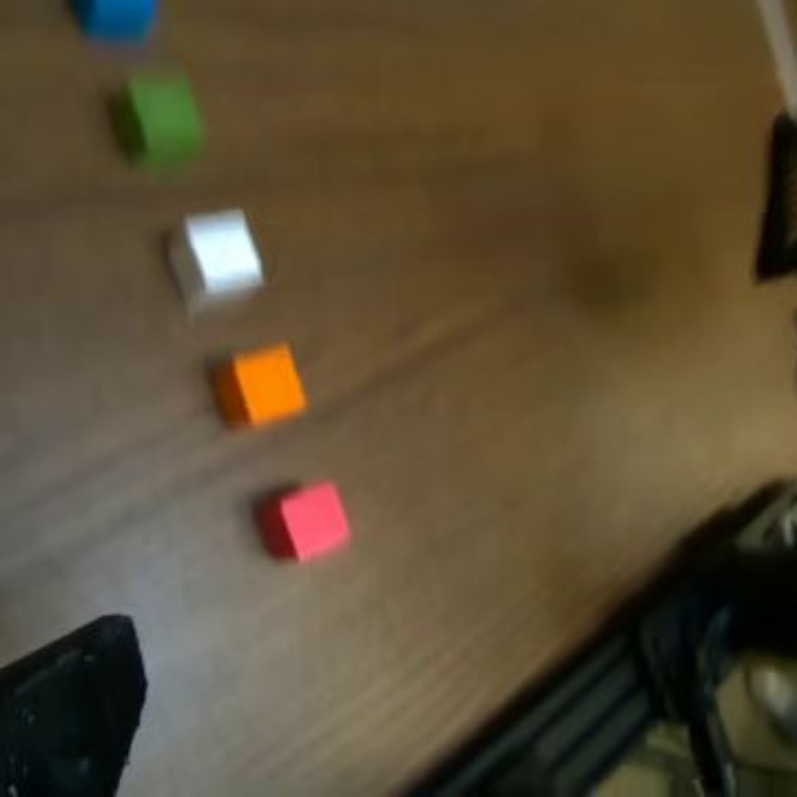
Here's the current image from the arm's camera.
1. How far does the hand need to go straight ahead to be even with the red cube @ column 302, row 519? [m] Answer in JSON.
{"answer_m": 0.183}
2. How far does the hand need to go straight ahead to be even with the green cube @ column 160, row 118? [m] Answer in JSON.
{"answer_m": 0.248}
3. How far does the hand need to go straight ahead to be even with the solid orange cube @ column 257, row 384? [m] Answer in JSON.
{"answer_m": 0.207}
